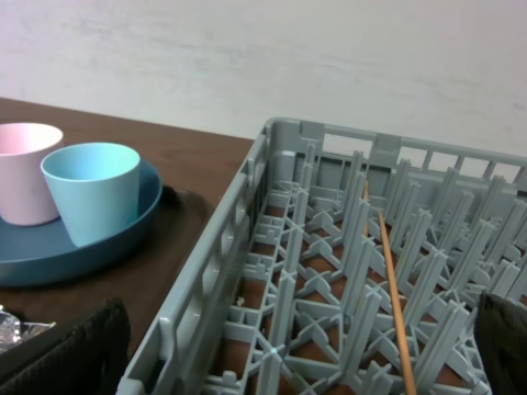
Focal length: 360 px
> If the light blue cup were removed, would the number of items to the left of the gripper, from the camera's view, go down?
Yes
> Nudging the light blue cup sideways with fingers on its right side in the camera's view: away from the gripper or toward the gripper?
Away from the gripper
